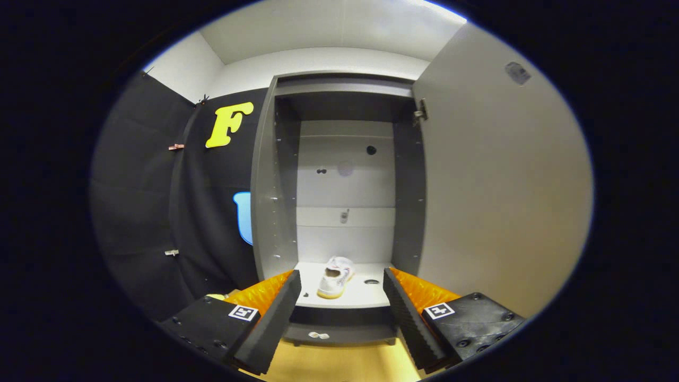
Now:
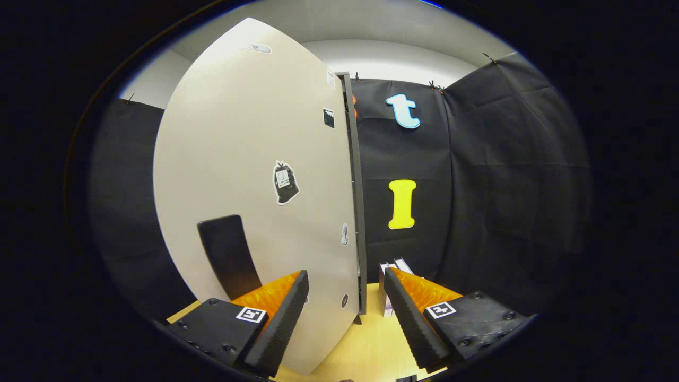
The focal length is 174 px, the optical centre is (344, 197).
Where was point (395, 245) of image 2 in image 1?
hidden
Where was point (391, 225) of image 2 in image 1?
hidden
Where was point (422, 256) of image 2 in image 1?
hidden
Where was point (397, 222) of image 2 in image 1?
hidden
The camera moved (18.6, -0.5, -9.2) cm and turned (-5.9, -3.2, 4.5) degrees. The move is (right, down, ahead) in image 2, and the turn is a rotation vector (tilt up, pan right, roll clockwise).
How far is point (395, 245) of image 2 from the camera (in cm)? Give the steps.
Same point in image 1: hidden, so can't triangulate
Estimated depth ≈ 91.2 cm
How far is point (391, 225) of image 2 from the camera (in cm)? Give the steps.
Same point in image 1: hidden, so can't triangulate
Estimated depth ≈ 90.3 cm
